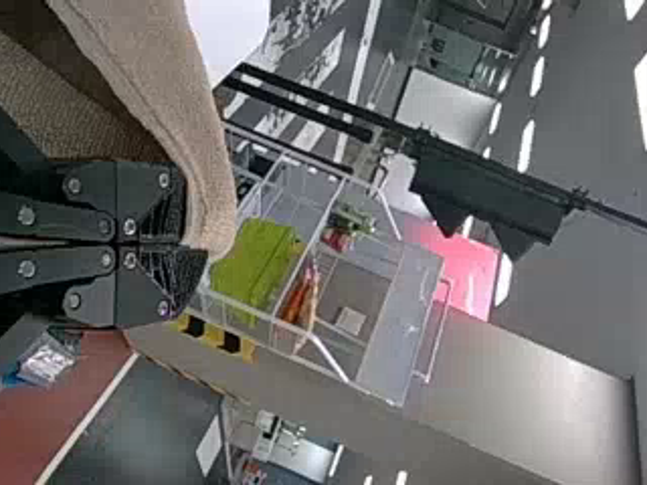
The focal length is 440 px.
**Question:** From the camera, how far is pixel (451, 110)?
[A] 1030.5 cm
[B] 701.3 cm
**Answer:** [A] 1030.5 cm

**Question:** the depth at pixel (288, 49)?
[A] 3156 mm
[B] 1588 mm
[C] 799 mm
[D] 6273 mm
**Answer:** [A] 3156 mm

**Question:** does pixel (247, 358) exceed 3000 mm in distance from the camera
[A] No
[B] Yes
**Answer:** [A] No

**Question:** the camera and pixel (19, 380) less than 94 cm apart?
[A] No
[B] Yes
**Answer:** [A] No

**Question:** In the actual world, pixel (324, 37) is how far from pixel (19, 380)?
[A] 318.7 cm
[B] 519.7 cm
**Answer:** [A] 318.7 cm

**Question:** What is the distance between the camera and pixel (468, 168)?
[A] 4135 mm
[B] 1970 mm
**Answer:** [B] 1970 mm

